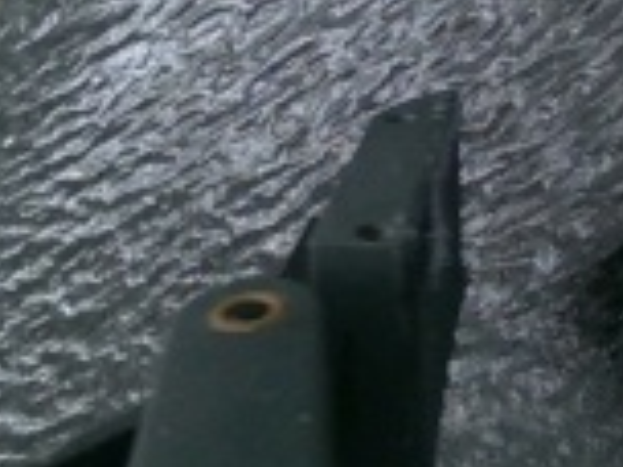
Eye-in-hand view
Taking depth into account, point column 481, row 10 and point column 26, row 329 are 4.9in apart.
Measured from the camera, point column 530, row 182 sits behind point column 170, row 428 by 2.0in.
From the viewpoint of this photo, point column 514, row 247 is 4.5in away.
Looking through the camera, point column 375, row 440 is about 3.1in away.
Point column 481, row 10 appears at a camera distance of 5.0in.
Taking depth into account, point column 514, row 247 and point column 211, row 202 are 3.0in apart.
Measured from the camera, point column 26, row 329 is 8.1in away.
